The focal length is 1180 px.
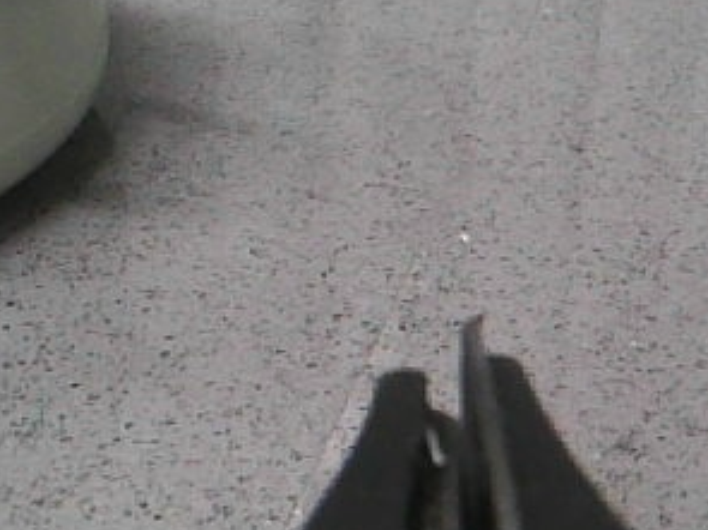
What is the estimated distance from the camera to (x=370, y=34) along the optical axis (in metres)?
0.561

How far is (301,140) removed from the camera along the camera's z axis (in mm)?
486

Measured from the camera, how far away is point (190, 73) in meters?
0.529

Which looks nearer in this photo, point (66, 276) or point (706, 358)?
point (706, 358)

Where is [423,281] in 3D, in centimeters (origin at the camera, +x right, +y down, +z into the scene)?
(2.4, 0.6, 41.2)

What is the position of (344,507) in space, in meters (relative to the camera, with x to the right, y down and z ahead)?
(-0.001, 0.018, 0.089)

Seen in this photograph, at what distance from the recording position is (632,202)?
1.480ft

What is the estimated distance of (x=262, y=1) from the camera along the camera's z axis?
23.28 inches

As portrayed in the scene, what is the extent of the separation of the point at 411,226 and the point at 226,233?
67mm

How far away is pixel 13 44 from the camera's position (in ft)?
1.289

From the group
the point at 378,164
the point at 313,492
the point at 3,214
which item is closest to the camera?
the point at 313,492

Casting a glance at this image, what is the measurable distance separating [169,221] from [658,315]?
7.03 inches

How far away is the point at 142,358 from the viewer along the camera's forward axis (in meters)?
0.382

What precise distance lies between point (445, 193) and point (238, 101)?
0.359 feet

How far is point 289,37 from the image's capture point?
56.0cm

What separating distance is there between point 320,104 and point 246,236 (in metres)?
0.099

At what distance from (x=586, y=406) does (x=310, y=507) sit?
0.091 meters

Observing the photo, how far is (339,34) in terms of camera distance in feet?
1.840

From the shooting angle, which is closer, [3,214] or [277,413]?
[277,413]

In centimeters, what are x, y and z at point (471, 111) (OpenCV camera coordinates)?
(5.1, -6.6, 50.4)

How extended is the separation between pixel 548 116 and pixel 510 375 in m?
0.407

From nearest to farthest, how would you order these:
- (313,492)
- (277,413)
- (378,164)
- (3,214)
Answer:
(313,492) < (277,413) < (3,214) < (378,164)

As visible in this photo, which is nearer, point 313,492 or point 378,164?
point 313,492
